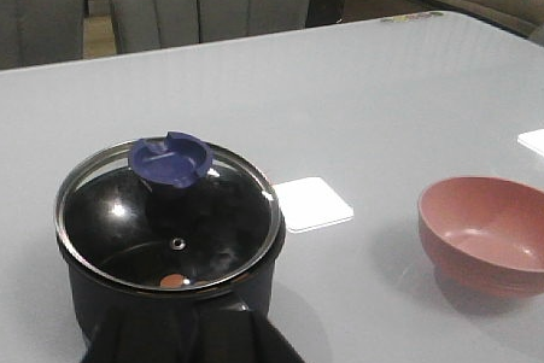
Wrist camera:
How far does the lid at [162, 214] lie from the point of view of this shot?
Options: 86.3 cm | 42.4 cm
42.4 cm
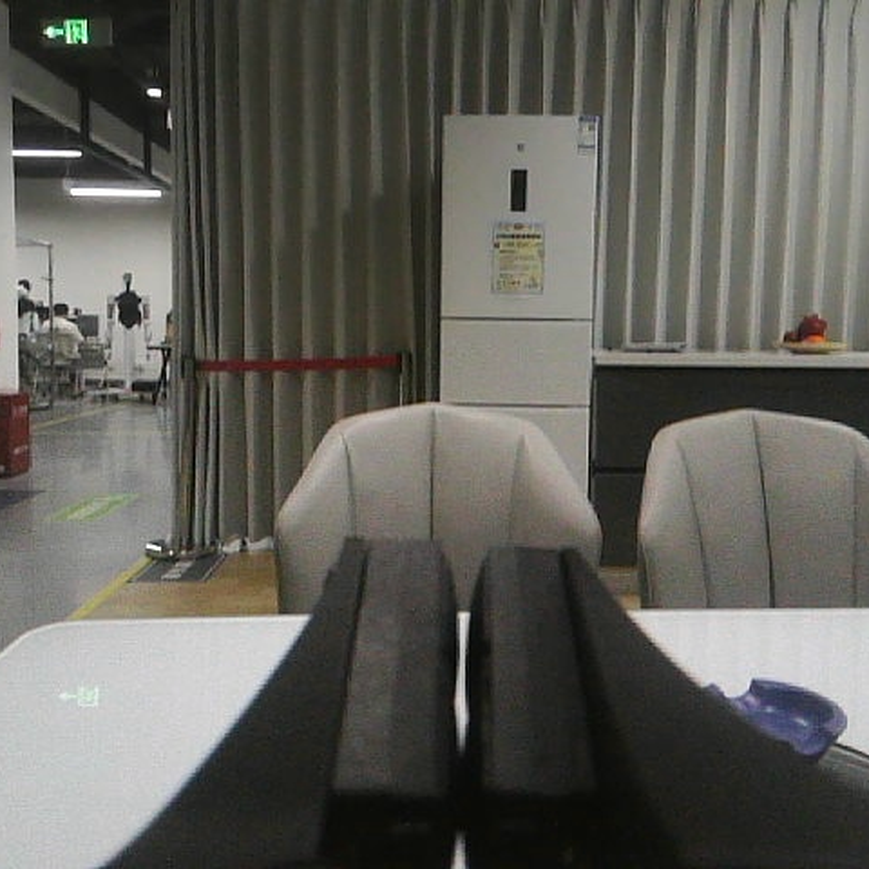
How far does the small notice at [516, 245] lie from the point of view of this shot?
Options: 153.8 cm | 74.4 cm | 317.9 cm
317.9 cm
